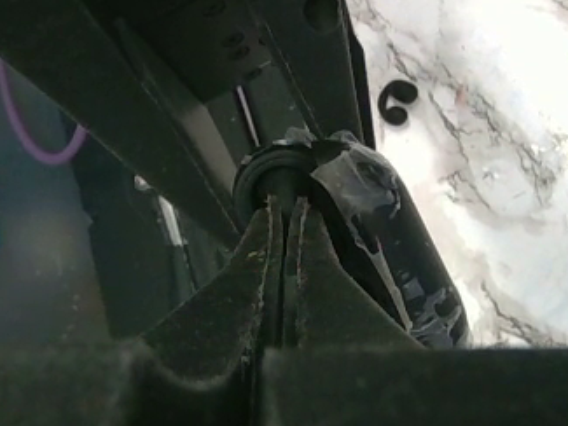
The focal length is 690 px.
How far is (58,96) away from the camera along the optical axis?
0.141 meters

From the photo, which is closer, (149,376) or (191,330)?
(149,376)

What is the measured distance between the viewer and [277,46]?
14.6cm

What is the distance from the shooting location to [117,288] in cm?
44.2

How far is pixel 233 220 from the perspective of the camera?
0.165m

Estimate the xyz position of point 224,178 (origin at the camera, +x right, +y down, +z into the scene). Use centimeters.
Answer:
(-1.4, -0.9, 17.0)

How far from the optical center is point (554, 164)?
1.175 feet

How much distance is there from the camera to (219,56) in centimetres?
18.9

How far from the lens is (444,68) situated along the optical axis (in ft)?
1.276

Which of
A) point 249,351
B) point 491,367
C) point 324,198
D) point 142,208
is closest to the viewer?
point 491,367

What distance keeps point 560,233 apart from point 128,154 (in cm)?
26.8

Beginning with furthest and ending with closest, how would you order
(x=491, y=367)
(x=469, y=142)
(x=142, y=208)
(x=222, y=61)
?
(x=142, y=208) → (x=469, y=142) → (x=222, y=61) → (x=491, y=367)

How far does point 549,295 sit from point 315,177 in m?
0.252

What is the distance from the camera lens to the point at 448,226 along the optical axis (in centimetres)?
37.4

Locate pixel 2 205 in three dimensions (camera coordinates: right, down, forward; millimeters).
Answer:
(-195, -6, 487)

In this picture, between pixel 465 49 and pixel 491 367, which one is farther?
pixel 465 49

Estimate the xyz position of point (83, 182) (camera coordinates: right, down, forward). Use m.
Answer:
(-0.134, -0.021, 0.465)

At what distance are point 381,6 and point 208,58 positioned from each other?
252 millimetres

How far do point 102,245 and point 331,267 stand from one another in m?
0.365

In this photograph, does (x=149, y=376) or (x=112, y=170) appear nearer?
(x=149, y=376)

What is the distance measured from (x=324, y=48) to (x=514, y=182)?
247 millimetres

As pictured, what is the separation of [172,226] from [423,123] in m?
0.167

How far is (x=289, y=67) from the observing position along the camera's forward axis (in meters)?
0.149
